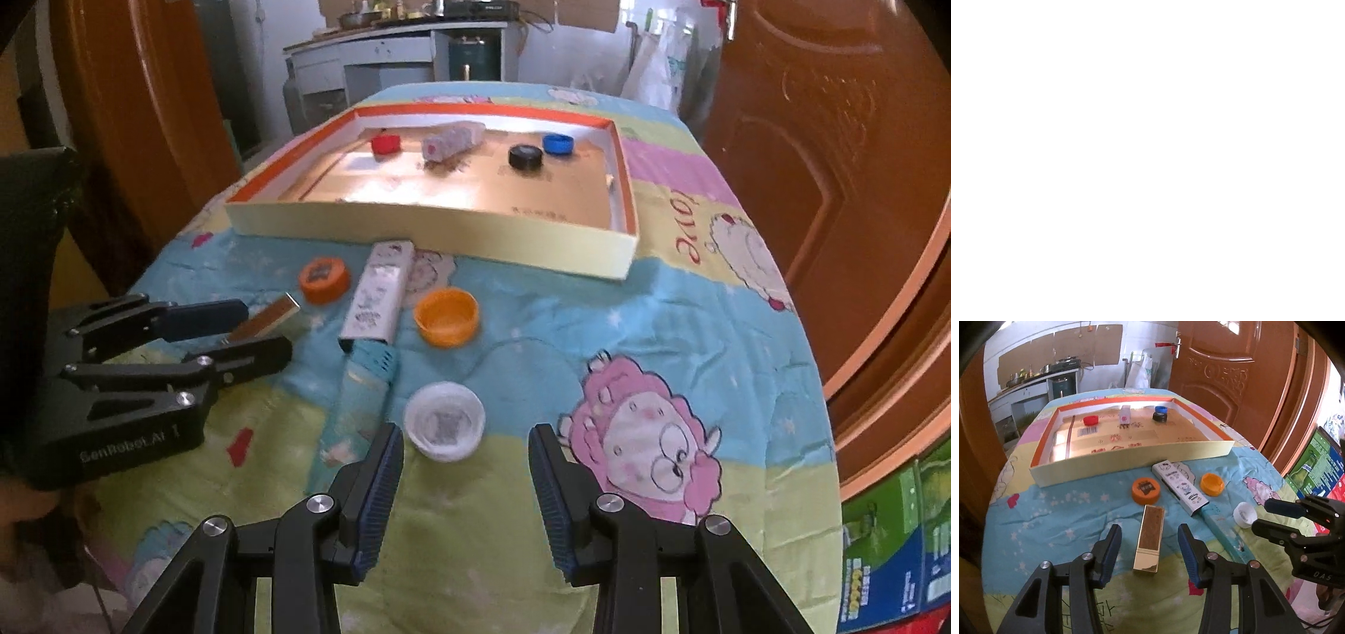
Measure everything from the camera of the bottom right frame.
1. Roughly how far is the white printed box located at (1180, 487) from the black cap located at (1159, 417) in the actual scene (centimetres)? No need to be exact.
18 cm
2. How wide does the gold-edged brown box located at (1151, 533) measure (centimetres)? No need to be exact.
2 cm
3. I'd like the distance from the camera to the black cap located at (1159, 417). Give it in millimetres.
271 mm
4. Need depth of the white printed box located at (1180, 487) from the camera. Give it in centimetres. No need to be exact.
16 cm
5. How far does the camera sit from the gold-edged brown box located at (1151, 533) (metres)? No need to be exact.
0.12 m
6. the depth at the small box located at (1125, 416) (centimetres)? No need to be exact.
24 cm
